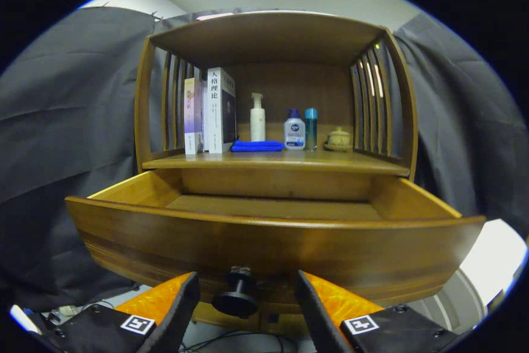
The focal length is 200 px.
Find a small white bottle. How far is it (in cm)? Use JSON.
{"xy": [294, 130], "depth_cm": 50.7}
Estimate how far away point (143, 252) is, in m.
0.176
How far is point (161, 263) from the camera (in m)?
0.176
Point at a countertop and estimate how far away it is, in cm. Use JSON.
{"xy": [277, 162], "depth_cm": 31.8}
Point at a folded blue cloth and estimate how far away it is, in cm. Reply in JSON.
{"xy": [257, 144], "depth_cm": 49.1}
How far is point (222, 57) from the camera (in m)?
0.464
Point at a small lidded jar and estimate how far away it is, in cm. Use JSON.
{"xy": [338, 139], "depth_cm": 49.9}
